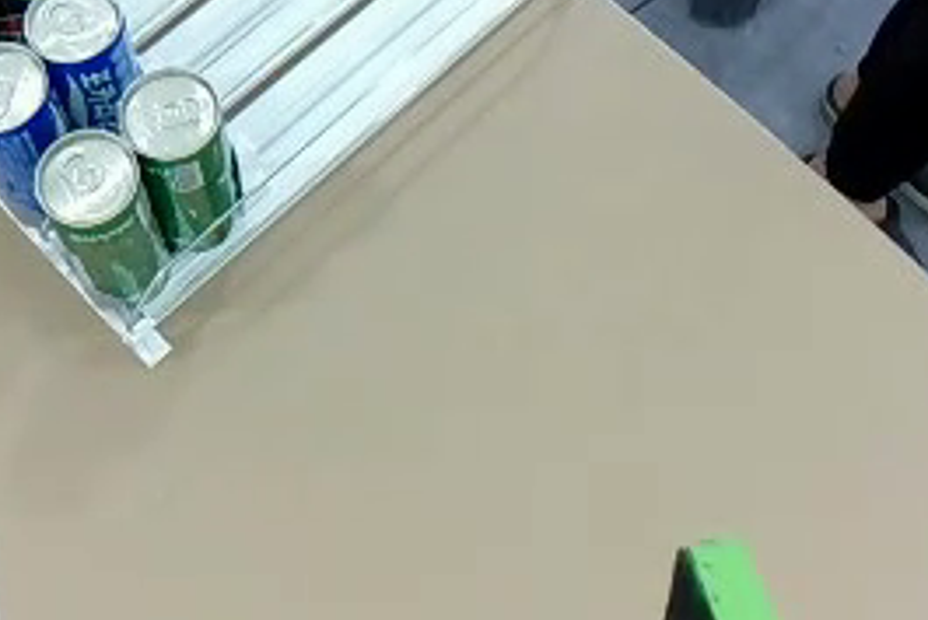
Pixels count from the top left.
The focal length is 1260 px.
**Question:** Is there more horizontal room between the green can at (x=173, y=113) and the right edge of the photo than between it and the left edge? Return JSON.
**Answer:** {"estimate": "yes"}

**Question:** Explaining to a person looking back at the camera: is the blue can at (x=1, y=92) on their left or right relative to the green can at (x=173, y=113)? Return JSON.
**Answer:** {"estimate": "right"}

